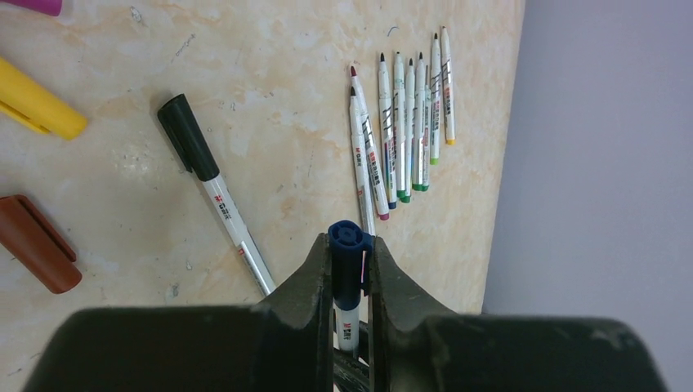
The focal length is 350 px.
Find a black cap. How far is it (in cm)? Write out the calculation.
Pixel: (176, 118)
Edges: (168, 101), (206, 180)
Span in pixels = sqrt((206 - 168)**2 + (180 - 101)**2) = 88 px
Physical span ~ 4.0 cm
Depth = focal length * physical span / span in pixels = 350 * 4.0 / 88 = 15.9 cm
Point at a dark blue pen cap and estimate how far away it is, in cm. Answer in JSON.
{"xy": [350, 241], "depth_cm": 12.5}
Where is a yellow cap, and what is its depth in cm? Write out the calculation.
Pixel: (29, 104)
Edges: (21, 123), (45, 89)
Span in pixels = sqrt((45 - 21)**2 + (123 - 89)**2) = 42 px
Physical span ~ 1.5 cm
Depth = focal length * physical span / span in pixels = 350 * 1.5 / 42 = 12.5 cm
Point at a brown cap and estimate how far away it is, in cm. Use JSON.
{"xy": [29, 237], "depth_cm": 12.3}
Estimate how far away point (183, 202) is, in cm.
17.6
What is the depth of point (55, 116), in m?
0.124
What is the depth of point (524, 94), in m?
0.684
